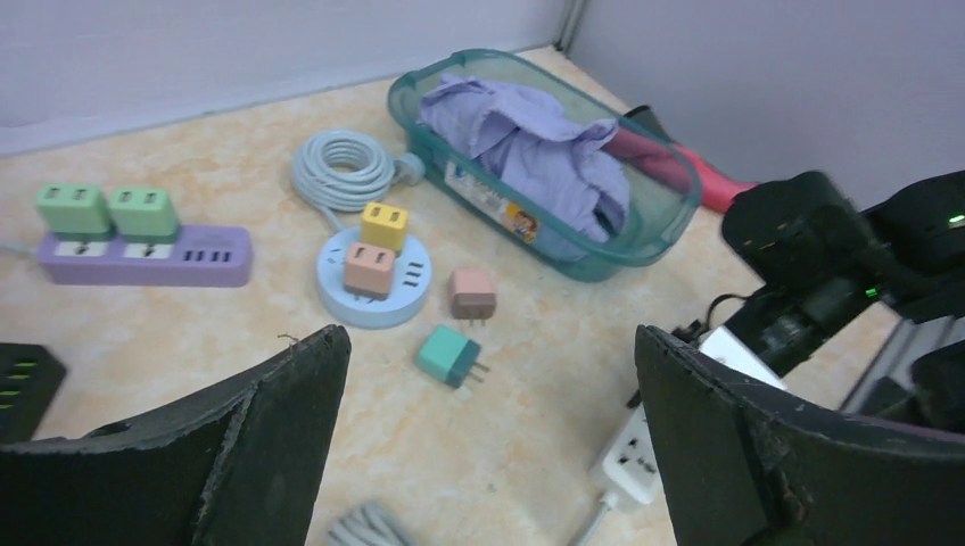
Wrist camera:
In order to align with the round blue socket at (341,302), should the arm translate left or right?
left
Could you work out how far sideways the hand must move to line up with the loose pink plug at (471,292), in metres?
left by 0.019
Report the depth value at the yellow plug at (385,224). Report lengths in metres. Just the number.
0.448
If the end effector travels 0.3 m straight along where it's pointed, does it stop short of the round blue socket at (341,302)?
no
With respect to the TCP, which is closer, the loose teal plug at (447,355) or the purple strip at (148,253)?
loose teal plug
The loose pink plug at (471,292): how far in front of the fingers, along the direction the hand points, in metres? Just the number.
0.214
